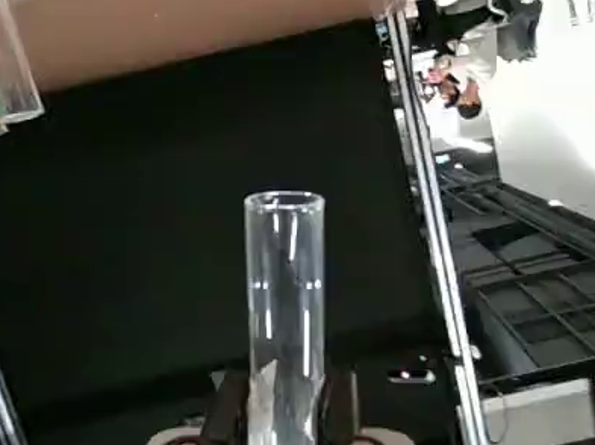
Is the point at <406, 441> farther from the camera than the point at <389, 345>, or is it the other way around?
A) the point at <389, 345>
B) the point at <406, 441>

A

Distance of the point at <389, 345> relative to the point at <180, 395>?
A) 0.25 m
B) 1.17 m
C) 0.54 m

C

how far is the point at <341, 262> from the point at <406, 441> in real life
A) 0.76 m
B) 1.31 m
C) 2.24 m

B

